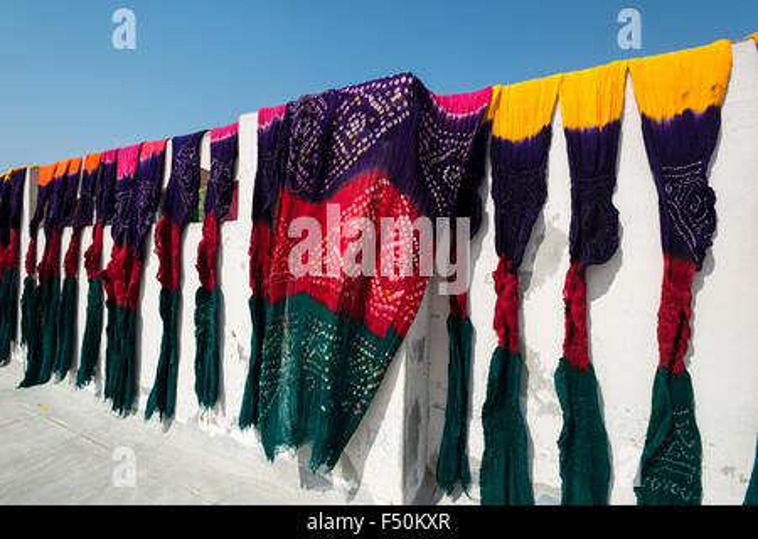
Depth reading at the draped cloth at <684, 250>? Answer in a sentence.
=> It's 102.1 cm away.
